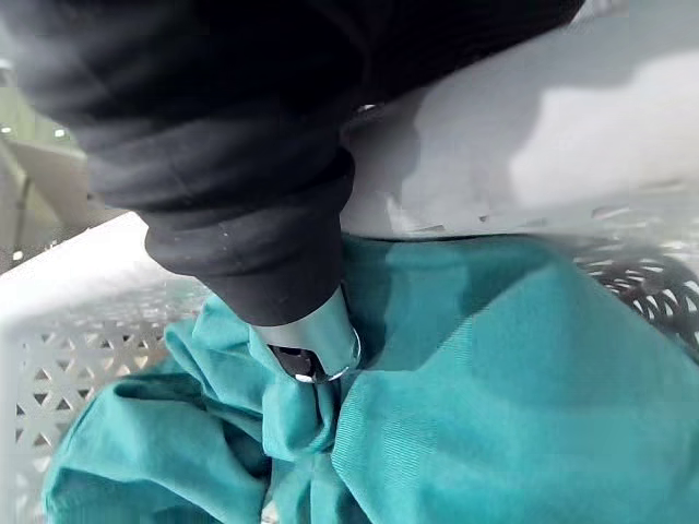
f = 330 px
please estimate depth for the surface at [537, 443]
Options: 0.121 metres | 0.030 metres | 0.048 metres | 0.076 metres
0.076 metres
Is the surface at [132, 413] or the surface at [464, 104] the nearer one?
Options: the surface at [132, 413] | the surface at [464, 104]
the surface at [464, 104]
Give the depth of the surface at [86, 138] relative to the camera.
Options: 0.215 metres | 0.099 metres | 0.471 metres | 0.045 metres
0.045 metres
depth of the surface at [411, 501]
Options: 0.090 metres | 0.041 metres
0.090 metres
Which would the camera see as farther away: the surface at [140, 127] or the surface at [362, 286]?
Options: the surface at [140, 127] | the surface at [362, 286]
the surface at [362, 286]
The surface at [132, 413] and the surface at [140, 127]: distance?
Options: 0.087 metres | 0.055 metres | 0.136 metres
0.136 metres
